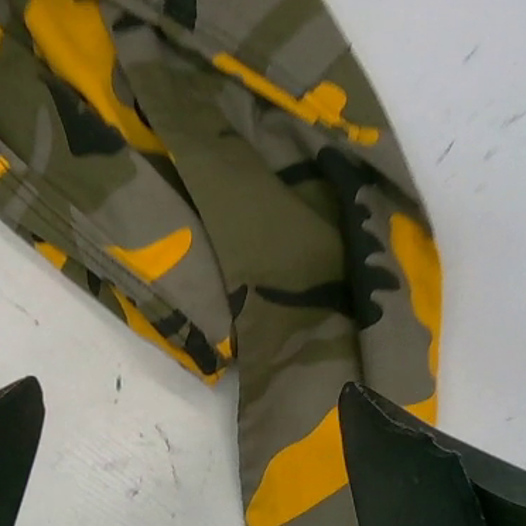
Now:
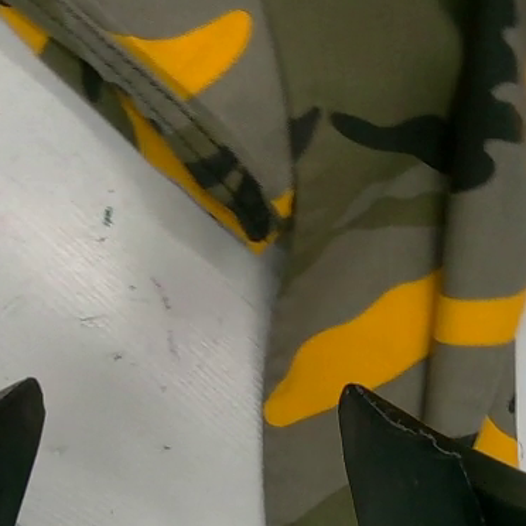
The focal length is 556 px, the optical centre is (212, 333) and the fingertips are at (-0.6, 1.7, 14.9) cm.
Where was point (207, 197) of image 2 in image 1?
[170, 346]
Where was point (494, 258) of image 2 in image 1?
[400, 373]
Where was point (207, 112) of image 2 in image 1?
[164, 289]
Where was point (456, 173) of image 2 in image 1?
[358, 316]
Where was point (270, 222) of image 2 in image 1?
[217, 360]
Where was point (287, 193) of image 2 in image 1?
[226, 338]
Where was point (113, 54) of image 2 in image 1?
[104, 258]
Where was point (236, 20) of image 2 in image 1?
[183, 233]
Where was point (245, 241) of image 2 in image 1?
[202, 376]
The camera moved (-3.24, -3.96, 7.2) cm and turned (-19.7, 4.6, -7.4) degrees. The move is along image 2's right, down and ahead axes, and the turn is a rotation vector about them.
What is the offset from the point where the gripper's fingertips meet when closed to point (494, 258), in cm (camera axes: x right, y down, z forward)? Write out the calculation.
Match in image 1: (400, 373)
Lens distortion: small
Without the rotation = (400, 373) rotated by (19.7, -4.6, 7.4) degrees = (361, 201)
Shift in x = 361 - 494 = -133 px
Pixels from centre = 361 - 212 = 149 px
Depth = (focal length * move right - pixels from centre * move ahead) / shift = (556 * (-3.24) - 149 * 7.2) / (-133) = (-1801.44 - 1072.8) / (-133) = -2874.24 / (-133) = 21.6 cm
Right of the camera ~ 11.1 cm
Down from the camera ~ -3.0 cm
Offset = (right, down, depth) - fingertips = (11.1, -3.0, 21.6) - (-0.6, 1.7, 14.9) = (11.7, -4.7, 6.7) cm
Between the fingers? no
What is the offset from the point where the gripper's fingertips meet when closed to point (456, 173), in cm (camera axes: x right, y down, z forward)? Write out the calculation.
Match in image 1: (358, 316)
Lens distortion: small
Without the rotation = (358, 316) rotated by (19.7, -4.6, 7.4) degrees = (333, 135)
Shift in x = 333 - 456 = -123 px
Pixels from centre = 333 - 212 = 121 px
Depth = (focal length * move right - pixels from centre * move ahead) / shift = (556 * (-3.24) - 121 * 7.2) / (-123) = (-1801.44 - 871.2) / (-123) = -2672.64 / (-123) = 21.7 cm
Right of the camera = (x - centre x) * depth / focal length = (456 - 212) * 21.7 / 556 = 9.5 cm
Down from the camera = (y - centre y) * depth / focal length = (173 - 333) * 21.7 / 556 = -6.2 cm
Offset = (right, down, depth) - fingertips = (9.5, -6.2, 21.7) - (-0.6, 1.7, 14.9) = (10.1, -7.9, 6.8) cm
Between the fingers? no
